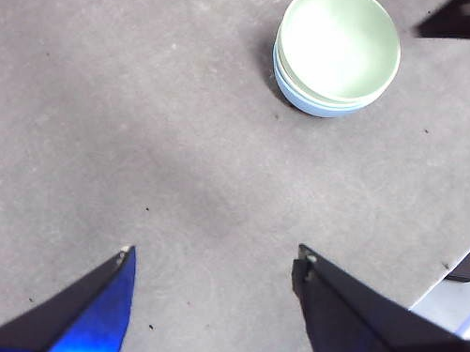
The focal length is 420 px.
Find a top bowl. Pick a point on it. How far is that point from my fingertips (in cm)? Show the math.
Where the fingertips would meet: at (215, 260), depth: about 13.3 cm
Top bowl: at (339, 39), depth: about 53.7 cm
Ahead = object depth - fingertip depth = 53.7 - 13.3 = 40.4 cm
Right of the fingertips: about 15.5 cm
Down from the fingertips: about -19.6 cm
Straight-line distance = sqrt(ahead^2 + right^2 + down^2) = sqrt(40.4^2 + 15.5^2 + (-19.6)^2) = 47.5 cm
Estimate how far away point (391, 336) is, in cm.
8.0
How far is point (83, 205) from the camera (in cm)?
47.1
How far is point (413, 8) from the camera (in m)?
0.60
